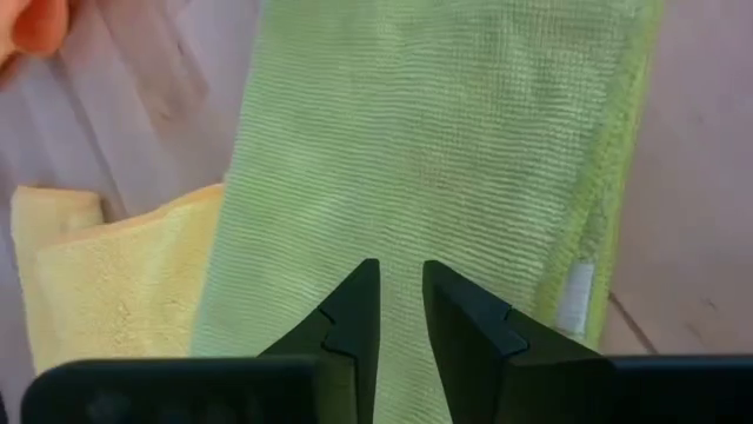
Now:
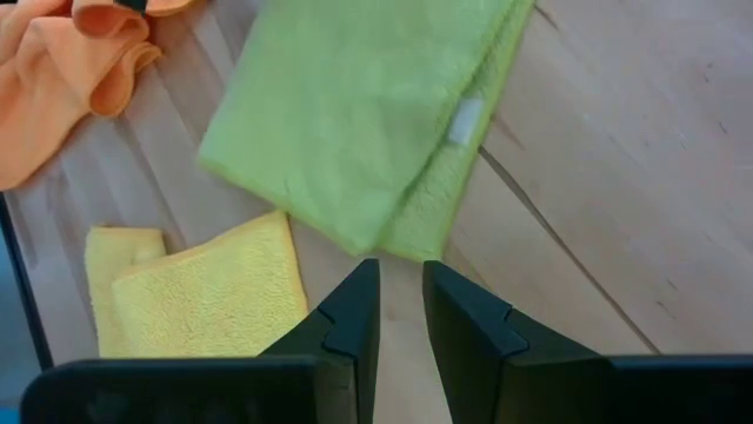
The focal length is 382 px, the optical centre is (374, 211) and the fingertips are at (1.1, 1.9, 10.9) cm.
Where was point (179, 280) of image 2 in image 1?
[117, 255]
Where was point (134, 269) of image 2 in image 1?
[65, 237]
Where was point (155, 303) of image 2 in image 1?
[88, 279]
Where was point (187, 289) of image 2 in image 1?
[126, 265]
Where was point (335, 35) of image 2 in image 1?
out of view
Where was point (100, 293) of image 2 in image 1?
[26, 263]
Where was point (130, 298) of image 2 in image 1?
[58, 271]
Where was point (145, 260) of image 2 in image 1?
[78, 228]
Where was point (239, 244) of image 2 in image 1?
[188, 217]
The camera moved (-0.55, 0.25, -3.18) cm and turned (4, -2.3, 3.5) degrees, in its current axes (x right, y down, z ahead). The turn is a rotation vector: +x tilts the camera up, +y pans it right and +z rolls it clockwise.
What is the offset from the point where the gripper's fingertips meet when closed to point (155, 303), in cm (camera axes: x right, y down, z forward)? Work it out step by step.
Same point in image 1: (88, 279)
Lens distortion: small
Without the rotation = (88, 279) rotated by (-4, 2.3, -3.5) degrees = (112, 321)
Disparity in x = 112 - 155 = -43 px
Pixels from centre = 112 - 374 = -262 px
Depth = (focal length * move right - pixels from centre * move ahead) / disparity = (382 * (-0.55) - (-262) * (-3.18)) / (-43) = (-210.1 - 833.16) / (-43) = -1043.26 / (-43) = 24.3 cm
Right of the camera = (x - centre x) * depth / focal length = (155 - 374) * 24.3 / 382 = -13.9 cm
Down from the camera = (y - centre y) * depth / focal length = (303 - 211) * 24.3 / 382 = 5.9 cm
From the fingertips = (right, down, depth) - fingertips = (-13.9, 5.9, 24.3) - (1.1, 1.9, 10.9) = (-15.0, 4.0, 13.4) cm
Would closing now pinch that exact spot? no
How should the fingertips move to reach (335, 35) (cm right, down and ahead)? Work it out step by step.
Same point in image 1: out of view, so can't triangulate
Estimated depth: about 20.2 cm
Right of the camera = (x - centre x) * depth / focal length = (335 - 374) * 20.2 / 382 = -2.1 cm
Down from the camera = (y - centre y) * depth / focal length = (35 - 211) * 20.2 / 382 = -9.3 cm
From the fingertips = (right, down, depth) - fingertips = (-2.1, -9.3, 20.2) - (1.1, 1.9, 10.9) = (-3.2, -11.2, 9.3) cm
Would closing now pinch that exact spot? no
